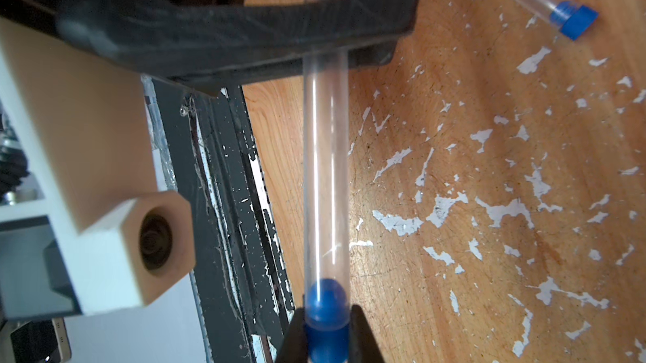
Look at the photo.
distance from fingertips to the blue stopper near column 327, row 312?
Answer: Something like 0.015 meters.
